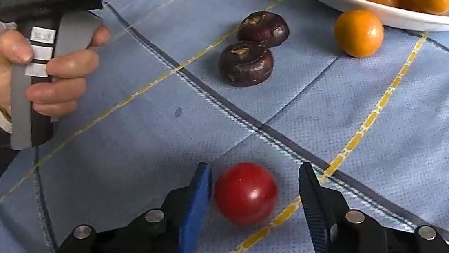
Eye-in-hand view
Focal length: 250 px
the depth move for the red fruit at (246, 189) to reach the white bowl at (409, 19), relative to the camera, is farther
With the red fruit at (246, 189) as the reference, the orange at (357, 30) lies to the right in the picture.
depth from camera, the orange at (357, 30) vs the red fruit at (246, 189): farther
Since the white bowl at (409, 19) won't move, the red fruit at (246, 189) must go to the right in the image to meet it.
